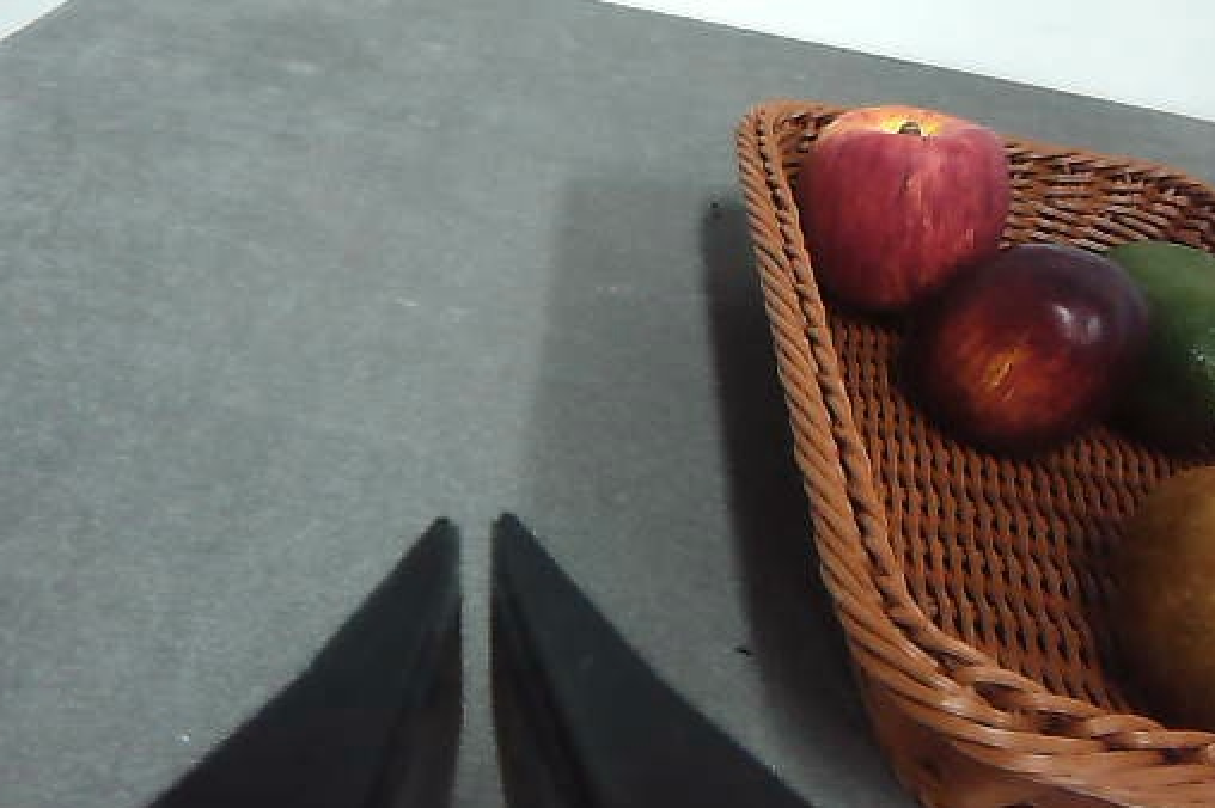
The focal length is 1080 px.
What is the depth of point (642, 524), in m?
0.302
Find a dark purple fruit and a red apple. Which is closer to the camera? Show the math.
Dark purple fruit: at (1027, 343), depth ~ 31.3 cm
Red apple: at (902, 204), depth ~ 35.9 cm
Comparison: 31.3 < 35.9
Answer: dark purple fruit
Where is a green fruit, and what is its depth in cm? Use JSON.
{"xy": [1182, 343], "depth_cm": 33.1}
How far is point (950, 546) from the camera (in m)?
0.301
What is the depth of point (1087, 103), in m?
0.686
